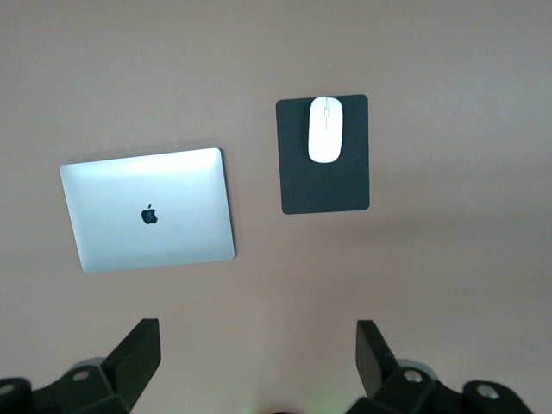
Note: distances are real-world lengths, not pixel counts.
Straight-line distance, pixel (x=206, y=64) to pixel (x=97, y=178): 29.3 centimetres.
Pixel (x=31, y=14) lies at roughly 57.6 centimetres from the camera.
Seen from the camera, pixel (x=206, y=256) lies at a depth of 64.7 centimetres.
The camera sees pixel (x=20, y=158) at a depth of 62.3 centimetres.
The distance between the lens and pixel (x=501, y=40) is 57.4 centimetres.
